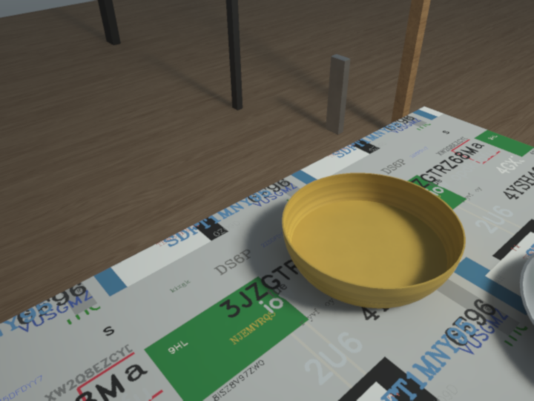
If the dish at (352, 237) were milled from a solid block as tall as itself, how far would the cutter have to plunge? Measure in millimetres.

22 millimetres

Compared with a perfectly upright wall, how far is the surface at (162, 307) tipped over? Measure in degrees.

90°

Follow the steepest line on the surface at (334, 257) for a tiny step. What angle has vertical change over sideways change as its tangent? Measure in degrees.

0°

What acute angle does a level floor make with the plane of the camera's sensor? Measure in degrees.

53°

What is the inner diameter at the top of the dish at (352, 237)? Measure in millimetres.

117 millimetres

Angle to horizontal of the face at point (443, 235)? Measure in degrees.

66°

